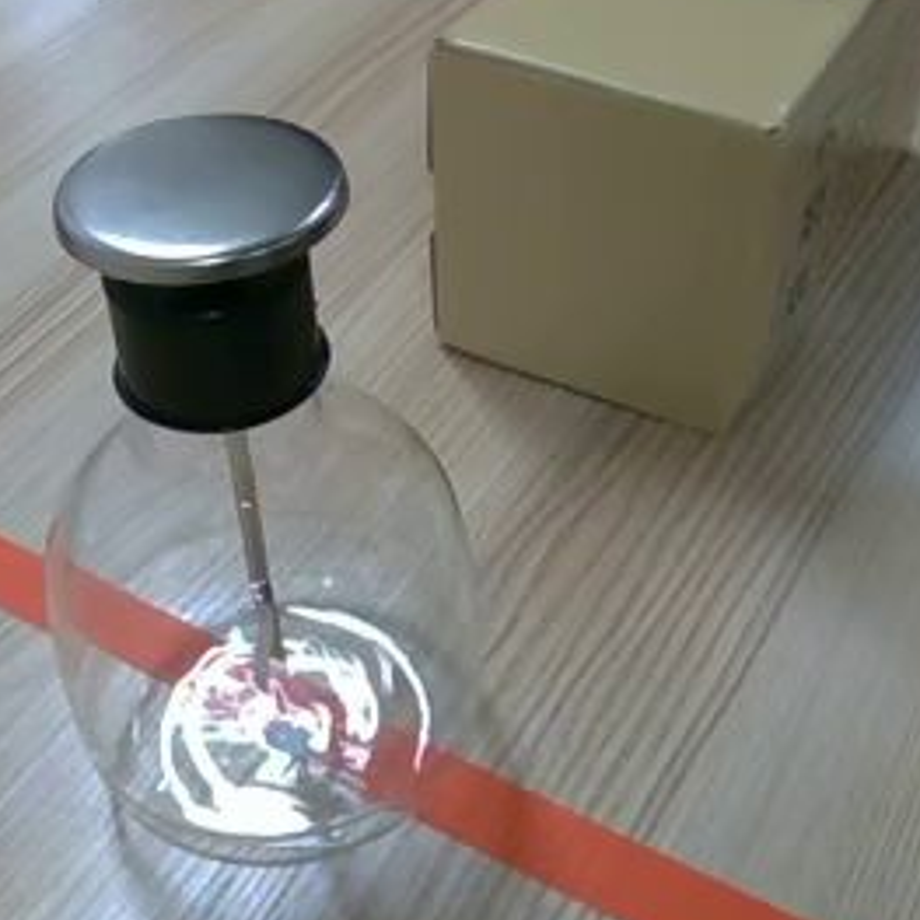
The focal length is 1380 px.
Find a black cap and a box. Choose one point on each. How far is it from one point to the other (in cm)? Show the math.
Black cap: pixel (204, 211), depth ≈ 22.6 cm
Box: pixel (669, 117), depth ≈ 33.7 cm
Offset in the image plane ≈ 11.1 cm
Depth offset = 33.7 - 22.6 = 11.1 cm
Straight-line distance = sqrt(offset in the image plane^2 + depth offset^2) = sqrt(11.1^2 + 11.1^2) = 15.7 cm
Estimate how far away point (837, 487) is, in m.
0.38
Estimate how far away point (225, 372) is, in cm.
23.8
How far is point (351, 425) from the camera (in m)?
0.27
